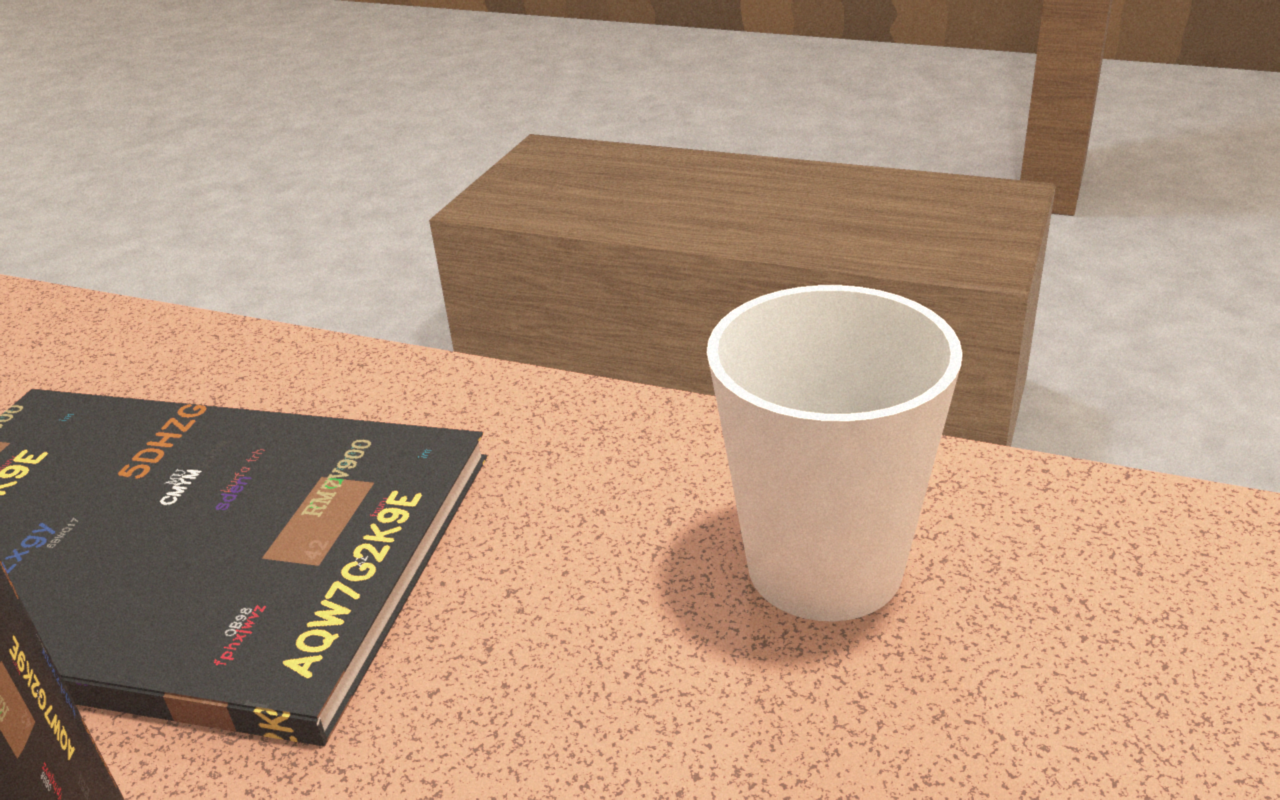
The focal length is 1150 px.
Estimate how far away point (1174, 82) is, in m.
2.685
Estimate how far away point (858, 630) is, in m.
0.353
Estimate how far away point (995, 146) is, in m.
2.453
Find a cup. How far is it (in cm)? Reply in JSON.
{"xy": [831, 470], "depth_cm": 31.2}
